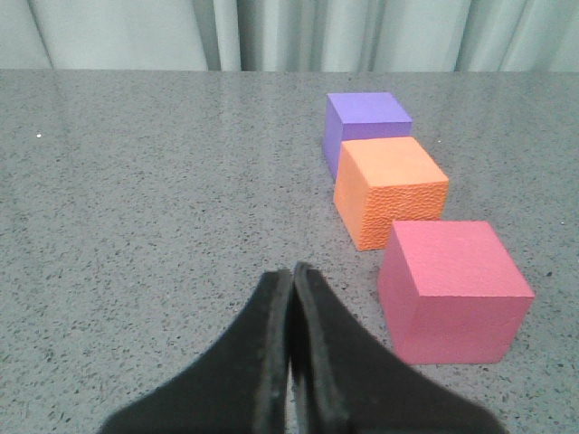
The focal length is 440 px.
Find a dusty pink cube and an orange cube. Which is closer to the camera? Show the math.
Dusty pink cube: pixel (457, 297), depth ≈ 22.2 cm
Orange cube: pixel (389, 181), depth ≈ 29.9 cm
Compare the depths: 22.2 < 29.9
Answer: dusty pink cube
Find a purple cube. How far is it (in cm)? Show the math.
Location: (356, 117)
Edge pixels: (323, 141), (394, 99)
Size in the image = √((394 - 323)² + (141 - 99)²) = 82 px
Actual size ≈ 7.5 cm
Depth = focal length × actual size / size in the image = 440 × 7.5 / 82 = 40.2 cm
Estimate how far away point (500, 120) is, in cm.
51.6
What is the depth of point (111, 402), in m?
0.229
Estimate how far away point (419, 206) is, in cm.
31.2
